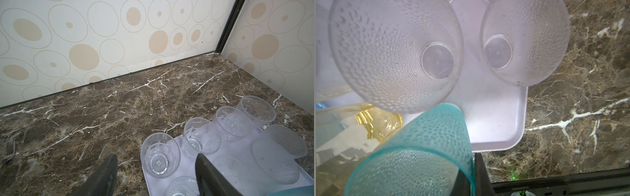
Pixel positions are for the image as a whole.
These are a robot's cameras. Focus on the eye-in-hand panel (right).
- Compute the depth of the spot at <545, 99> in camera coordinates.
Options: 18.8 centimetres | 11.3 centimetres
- 18.8 centimetres
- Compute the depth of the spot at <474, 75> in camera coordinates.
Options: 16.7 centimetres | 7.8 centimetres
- 16.7 centimetres
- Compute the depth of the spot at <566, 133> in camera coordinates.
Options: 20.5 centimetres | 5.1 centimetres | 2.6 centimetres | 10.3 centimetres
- 20.5 centimetres
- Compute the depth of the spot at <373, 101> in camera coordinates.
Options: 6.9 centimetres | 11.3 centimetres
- 6.9 centimetres
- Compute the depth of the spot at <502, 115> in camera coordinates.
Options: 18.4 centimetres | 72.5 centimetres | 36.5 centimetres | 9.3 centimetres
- 18.4 centimetres
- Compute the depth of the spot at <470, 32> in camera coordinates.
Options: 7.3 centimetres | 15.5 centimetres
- 15.5 centimetres
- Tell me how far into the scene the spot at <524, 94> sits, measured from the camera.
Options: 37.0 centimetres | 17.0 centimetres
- 17.0 centimetres
